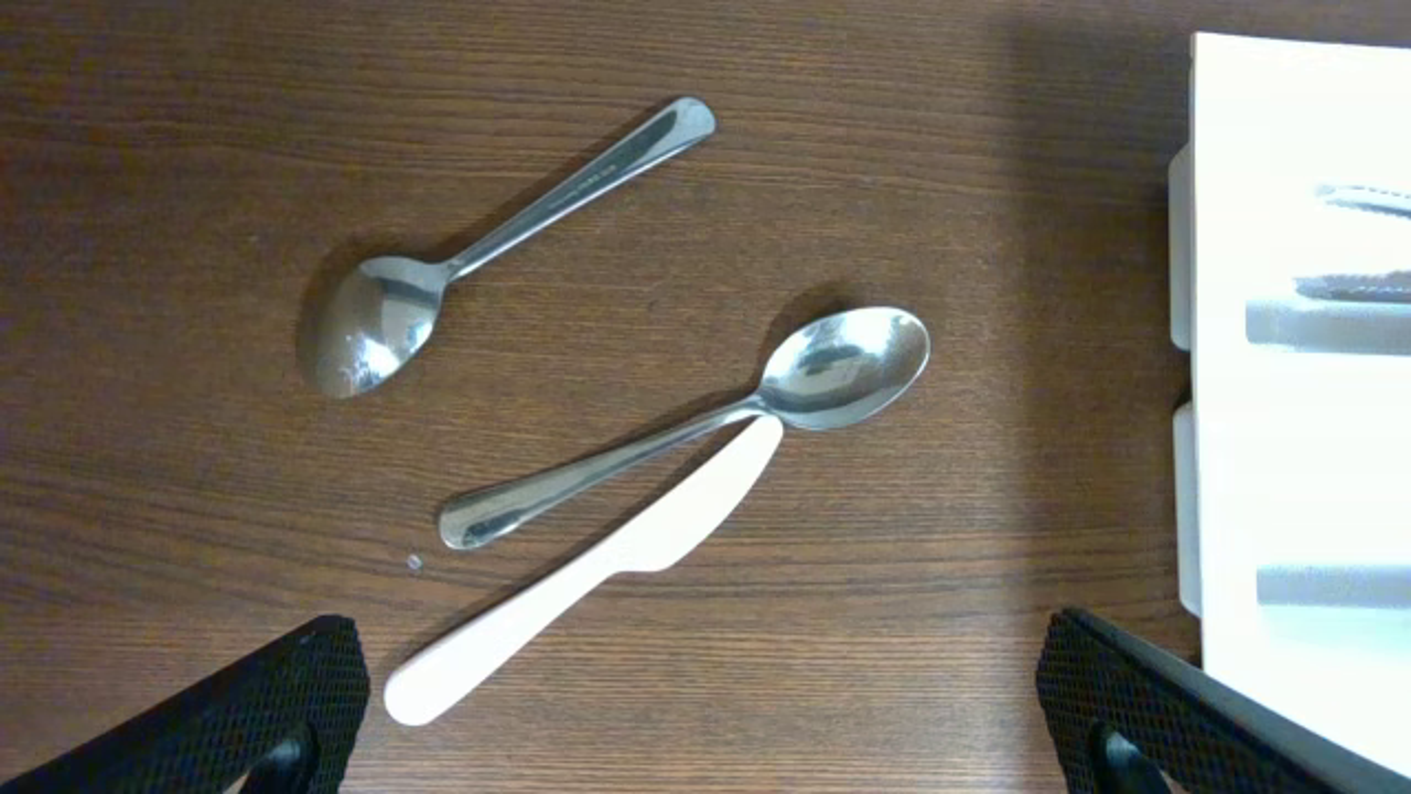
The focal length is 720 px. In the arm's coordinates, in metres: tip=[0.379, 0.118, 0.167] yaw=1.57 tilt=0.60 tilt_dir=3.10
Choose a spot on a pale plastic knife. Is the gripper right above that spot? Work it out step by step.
Pale plastic knife: pixel (649, 543)
Spot straight below the gripper: (690, 553)
Error right in the image ≈ -0.015 m
Error up in the image ≈ 0.004 m
Image right, in the arm's axes = (cos(yaw), sin(yaw)) = (cos(1.57), sin(1.57)) = (0.001, 1.000)
Image up, in the arm's axes = (-sin(yaw), cos(yaw)) = (-1.000, 0.001)
Move = error right * image right + error up * image up = -0.015 * (0.001, 1.000) + 0.004 * (-1.000, 0.001) = (-0.004, -0.015) m
New position = tip + move = (0.379, 0.118) + (-0.004, -0.015) = (0.375, 0.103) m
Distance to move = sqrt((-0.004)^2 + (-0.015)^2) = 0.016 m
Lined up (within 0.02 m)? 0.016 < 0.02, so yes
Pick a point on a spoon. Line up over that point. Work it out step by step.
Spoon: pixel (845, 365)
Spot straight below the gripper: (690, 553)
Error right in the image ≈ 0.059 m
Error up in the image ≈ 0.073 m
Image right, in the arm's axes = (cos(yaw), sin(yaw)) = (cos(1.57), sin(1.57)) = (0.001, 1.000)
Image up, in the arm's axes = (-sin(yaw), cos(yaw)) = (-1.000, 0.001)
Move = error right * image right + error up * image up = 0.059 * (0.001, 1.000) + 0.073 * (-1.000, 0.001) = (-0.073, 0.059) m
New position = tip + move = (0.379, 0.118) + (-0.073, 0.059) = (0.306, 0.177) m
Distance to move = sqrt((-0.073)^2 + 0.059^2) = 0.094 m
Lined up already (within 0.02 m)? 0.094 >= 0.02, so no
